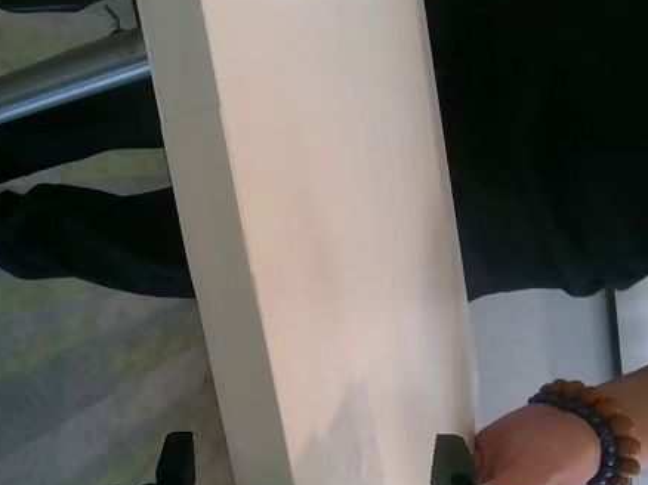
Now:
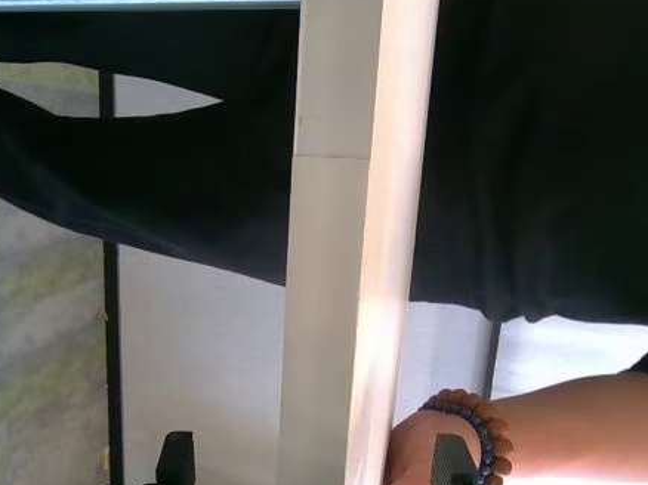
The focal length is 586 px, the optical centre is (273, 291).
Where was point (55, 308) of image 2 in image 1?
[165, 377]
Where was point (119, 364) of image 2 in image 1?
hidden
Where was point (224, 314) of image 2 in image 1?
hidden
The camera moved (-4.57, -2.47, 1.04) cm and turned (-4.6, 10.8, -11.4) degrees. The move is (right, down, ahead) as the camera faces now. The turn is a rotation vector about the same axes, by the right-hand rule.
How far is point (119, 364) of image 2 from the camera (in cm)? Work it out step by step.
In image 1: hidden, so can't triangulate
Depth by eye ≈ 157.6 cm
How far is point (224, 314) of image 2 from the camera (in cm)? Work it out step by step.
In image 1: hidden, so can't triangulate
Depth by eye ≈ 146.4 cm
